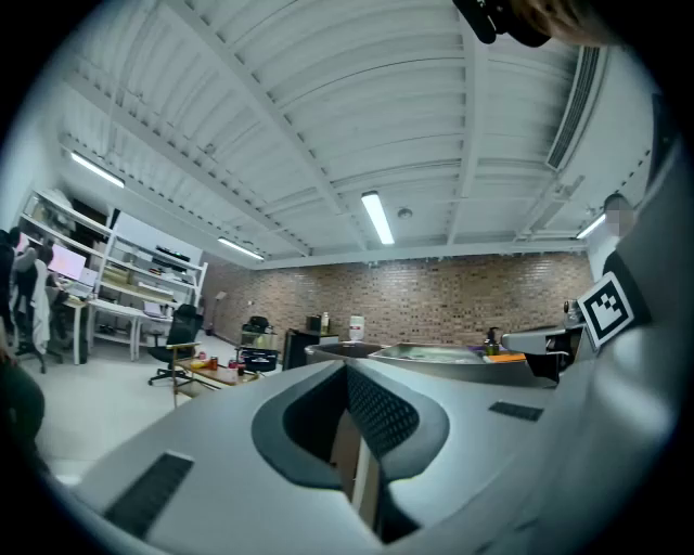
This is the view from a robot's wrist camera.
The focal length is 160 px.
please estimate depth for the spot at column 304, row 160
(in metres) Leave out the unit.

2.035

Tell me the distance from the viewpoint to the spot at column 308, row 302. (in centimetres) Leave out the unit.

576.2

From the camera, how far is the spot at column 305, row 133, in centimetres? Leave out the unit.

183.6

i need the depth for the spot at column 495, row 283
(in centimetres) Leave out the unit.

296.4

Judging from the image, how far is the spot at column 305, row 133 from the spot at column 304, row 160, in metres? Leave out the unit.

0.398

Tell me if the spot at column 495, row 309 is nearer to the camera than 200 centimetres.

no

